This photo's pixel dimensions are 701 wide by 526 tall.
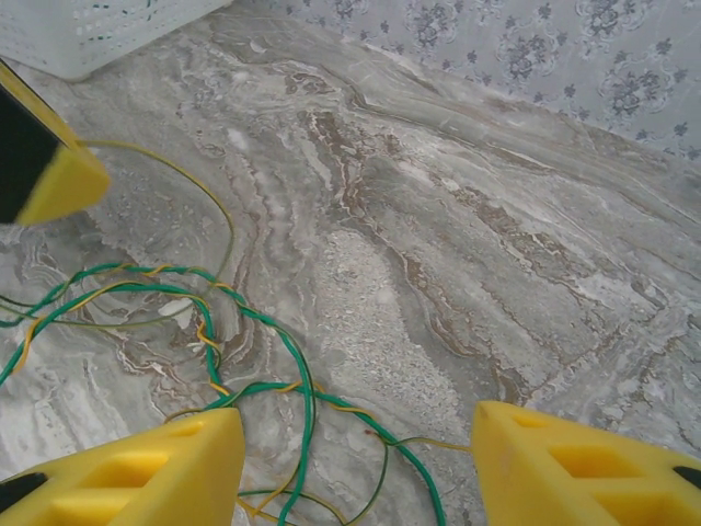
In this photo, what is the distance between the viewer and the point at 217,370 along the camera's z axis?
9.17 inches

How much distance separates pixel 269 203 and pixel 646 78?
397 millimetres

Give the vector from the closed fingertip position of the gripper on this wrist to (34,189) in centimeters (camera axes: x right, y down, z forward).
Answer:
(-11.7, -6.3, 6.1)

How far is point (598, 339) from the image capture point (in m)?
0.273

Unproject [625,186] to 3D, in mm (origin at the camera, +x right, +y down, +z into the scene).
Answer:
(249, -70, 385)

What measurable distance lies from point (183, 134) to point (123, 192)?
0.082 metres

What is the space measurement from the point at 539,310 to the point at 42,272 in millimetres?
317

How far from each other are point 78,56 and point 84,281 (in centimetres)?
24.4

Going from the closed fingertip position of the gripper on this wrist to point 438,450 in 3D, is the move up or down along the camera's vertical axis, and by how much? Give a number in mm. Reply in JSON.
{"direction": "down", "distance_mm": 60}

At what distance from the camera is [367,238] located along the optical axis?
30.9 centimetres

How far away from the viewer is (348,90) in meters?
0.443

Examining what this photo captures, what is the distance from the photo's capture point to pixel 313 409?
0.734 feet

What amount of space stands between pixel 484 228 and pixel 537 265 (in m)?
0.047

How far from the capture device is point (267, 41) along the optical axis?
1.636ft

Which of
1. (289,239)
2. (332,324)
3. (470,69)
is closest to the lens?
(332,324)

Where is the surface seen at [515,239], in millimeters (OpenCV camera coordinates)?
(125, -18, 326)

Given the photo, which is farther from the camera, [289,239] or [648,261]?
[648,261]

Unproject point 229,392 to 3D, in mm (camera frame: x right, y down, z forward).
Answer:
(-65, 68, 225)

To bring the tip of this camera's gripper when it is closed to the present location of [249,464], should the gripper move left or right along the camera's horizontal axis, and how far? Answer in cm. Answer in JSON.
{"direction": "left", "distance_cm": 5.0}

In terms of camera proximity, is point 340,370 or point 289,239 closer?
point 340,370

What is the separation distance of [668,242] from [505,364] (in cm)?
20.1

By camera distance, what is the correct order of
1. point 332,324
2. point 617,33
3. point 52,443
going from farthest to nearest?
1. point 617,33
2. point 332,324
3. point 52,443

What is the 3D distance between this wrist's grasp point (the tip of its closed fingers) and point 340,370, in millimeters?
150

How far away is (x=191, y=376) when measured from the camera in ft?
0.751

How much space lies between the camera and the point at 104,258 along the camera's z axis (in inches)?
10.77

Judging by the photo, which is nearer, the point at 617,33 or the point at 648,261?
the point at 648,261

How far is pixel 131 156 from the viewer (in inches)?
13.42
